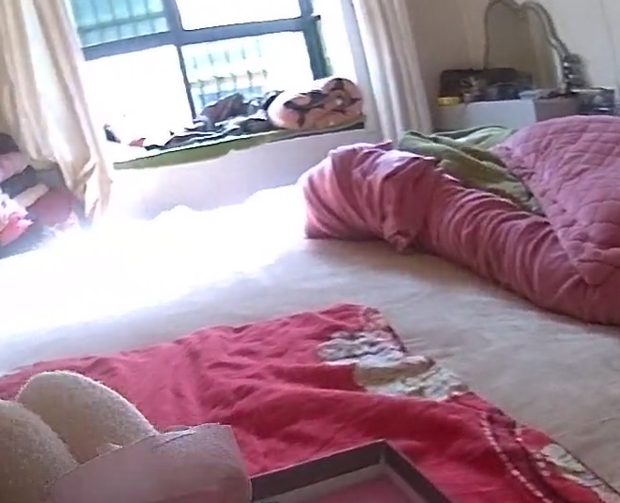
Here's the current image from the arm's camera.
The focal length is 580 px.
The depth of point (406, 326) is 0.725 m.
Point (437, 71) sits 3.312 m from the camera.
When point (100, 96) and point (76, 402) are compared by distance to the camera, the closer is point (76, 402).
